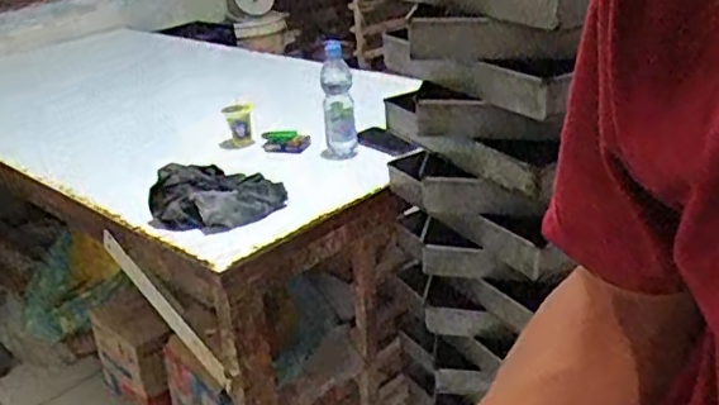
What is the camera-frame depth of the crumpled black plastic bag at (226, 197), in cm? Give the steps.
Opposite edges: (148, 193), (285, 206)
Actual size parallel to the image plane ≈ 25.0 cm
Size in the image = √((285 − 148)² + (206 − 193)²) = 138 px
Focal length ≈ 720 px
Distance = focal length × actual size / size in the image = 720 × 25.0 / 138 = 130.4 cm
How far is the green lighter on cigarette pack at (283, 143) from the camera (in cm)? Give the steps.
Opposite edges: (262, 137), (310, 137)
Actual size parallel to the image plane ≈ 10.4 cm
Size in the image = 310 − 262 = 48 px
Distance = focal length × actual size / size in the image = 720 × 10.4 / 48 = 156.0 cm
